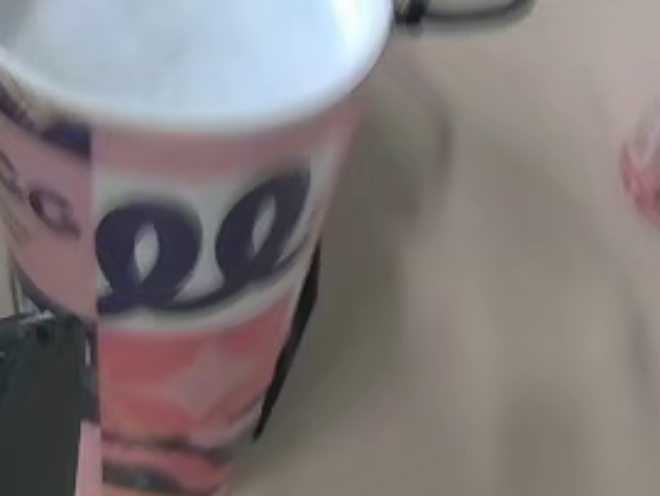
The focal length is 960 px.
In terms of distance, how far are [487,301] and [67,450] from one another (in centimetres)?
23.0

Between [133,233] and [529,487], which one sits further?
[529,487]

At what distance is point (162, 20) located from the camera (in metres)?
0.163

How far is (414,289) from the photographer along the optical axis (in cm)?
30.6

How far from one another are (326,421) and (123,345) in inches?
3.89

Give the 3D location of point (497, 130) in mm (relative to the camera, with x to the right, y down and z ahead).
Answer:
(62, -44, 360)

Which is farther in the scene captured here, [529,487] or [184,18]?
[529,487]

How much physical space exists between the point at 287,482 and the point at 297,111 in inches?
5.42

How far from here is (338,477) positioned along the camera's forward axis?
25.9 cm

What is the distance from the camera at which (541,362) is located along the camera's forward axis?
0.979 feet

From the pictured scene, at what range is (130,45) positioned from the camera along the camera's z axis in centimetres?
15.8

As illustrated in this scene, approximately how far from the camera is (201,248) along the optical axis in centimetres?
16.5

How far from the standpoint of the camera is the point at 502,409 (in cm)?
28.5

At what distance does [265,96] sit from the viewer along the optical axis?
0.155m

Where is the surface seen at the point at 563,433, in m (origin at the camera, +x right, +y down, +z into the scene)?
(0.068, 0.055, 0.284)

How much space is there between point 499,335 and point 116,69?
18.0 centimetres

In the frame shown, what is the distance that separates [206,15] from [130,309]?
0.054 m

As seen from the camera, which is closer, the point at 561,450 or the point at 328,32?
the point at 328,32

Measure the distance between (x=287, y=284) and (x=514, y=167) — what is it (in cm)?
18.4

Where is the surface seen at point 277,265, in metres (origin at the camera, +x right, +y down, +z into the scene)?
(-0.010, 0.003, 0.178)

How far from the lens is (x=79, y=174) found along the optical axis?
15.1cm
